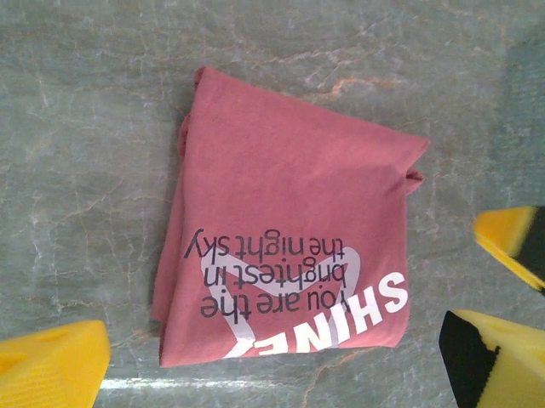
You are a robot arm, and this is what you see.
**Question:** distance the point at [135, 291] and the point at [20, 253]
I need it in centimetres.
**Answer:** 7.4

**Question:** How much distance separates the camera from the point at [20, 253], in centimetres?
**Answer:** 20.6

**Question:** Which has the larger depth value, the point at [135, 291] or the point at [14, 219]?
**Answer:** point at [135, 291]

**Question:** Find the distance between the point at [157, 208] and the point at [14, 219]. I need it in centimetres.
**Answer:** 8.5

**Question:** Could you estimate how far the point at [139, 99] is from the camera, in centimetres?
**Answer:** 23.4

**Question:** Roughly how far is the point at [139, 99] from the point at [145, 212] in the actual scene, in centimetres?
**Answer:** 8.0

